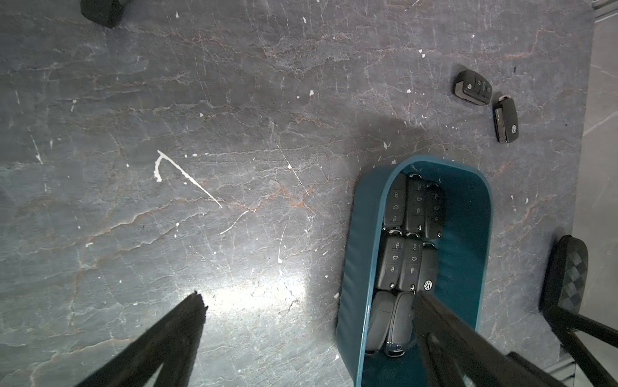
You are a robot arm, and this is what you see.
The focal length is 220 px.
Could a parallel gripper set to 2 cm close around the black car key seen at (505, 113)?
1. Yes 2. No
2.
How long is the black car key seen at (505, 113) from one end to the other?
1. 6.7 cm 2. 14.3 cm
1.
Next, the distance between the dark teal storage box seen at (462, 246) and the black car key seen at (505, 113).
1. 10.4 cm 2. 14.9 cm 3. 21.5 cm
3.
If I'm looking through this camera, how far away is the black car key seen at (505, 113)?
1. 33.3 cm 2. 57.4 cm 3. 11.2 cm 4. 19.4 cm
1.
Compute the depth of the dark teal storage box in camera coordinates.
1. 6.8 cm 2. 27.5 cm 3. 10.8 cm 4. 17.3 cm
2.
